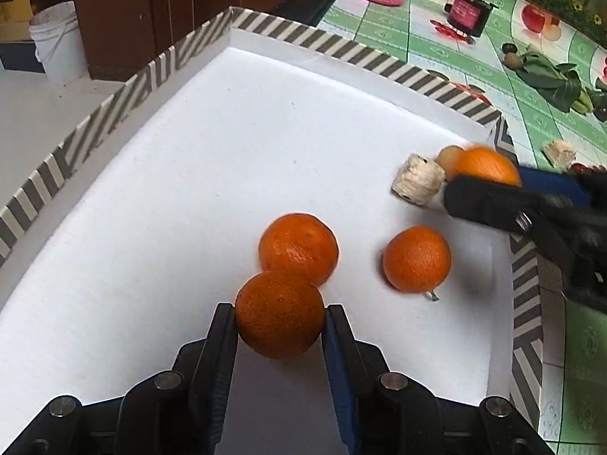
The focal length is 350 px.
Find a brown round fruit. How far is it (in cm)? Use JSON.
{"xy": [277, 308], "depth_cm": 11.0}
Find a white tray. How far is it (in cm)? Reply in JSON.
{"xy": [252, 127], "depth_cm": 20.6}
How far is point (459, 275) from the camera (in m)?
0.17
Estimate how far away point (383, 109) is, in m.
0.24
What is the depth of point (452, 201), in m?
0.13
